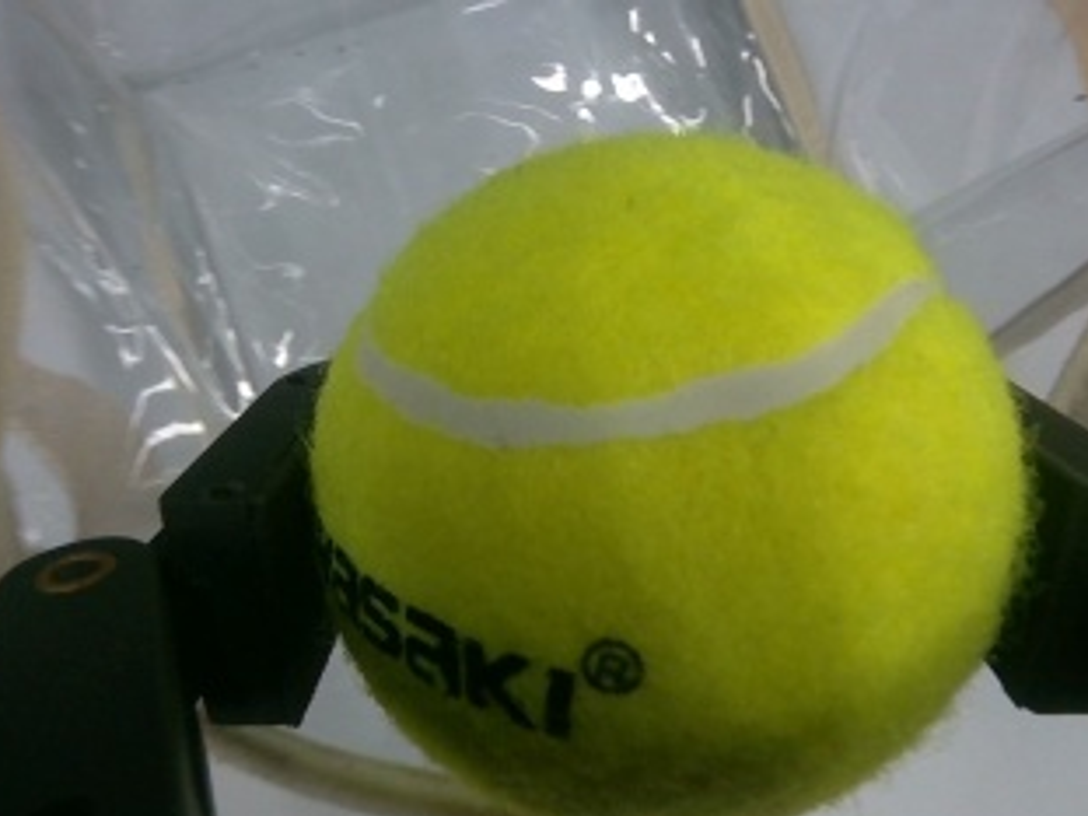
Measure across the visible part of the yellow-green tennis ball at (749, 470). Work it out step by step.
True size ~ 6.5 cm
Edges: (337, 546), (1015, 422)
Apparent size = sqrt((1015 - 337)**2 + (546 - 422)**2) = 689 px
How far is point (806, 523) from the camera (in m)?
0.059
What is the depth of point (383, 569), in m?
0.067
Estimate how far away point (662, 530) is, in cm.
5.8
